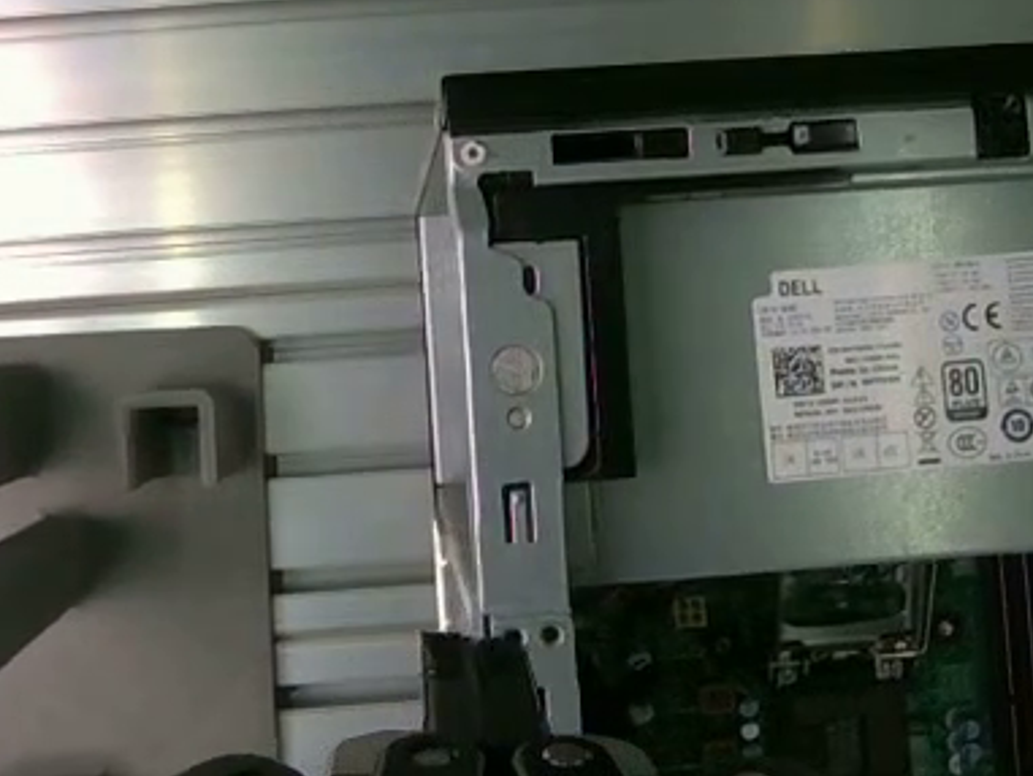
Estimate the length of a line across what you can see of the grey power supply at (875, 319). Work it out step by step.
Real span ≈ 7.6 cm
Edge pixels: (865, 183), (895, 556)
Apparent span = √((895 − 865)² + (556 − 183)²) = 374 px
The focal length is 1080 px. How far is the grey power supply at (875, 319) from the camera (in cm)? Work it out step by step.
Distance from the camera = focal length × real span / apparent span = 1080 × 7.6 / 374 = 21.9 cm
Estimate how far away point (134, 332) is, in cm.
36.9
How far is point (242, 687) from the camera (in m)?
0.363
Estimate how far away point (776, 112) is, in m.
0.209
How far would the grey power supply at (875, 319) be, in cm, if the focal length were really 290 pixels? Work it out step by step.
Distance from the camera = focal length × real span / apparent span = 290 × 7.6 / 374 = 5.9 cm
